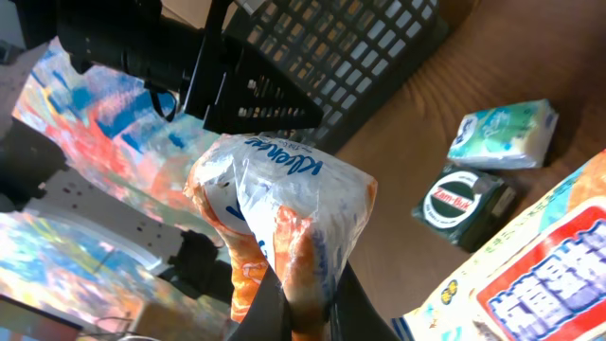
Find the depth of point x=60, y=55. Measure in cm. Digits only.
Answer: 90.7
Quick one: depth of point x=132, y=174? Measure in cm. Digits only.
Answer: 114.9
Is point x=160, y=154 at a shallower depth than point x=419, y=36? Write 1 for yes and 0 for no.
Answer: 0
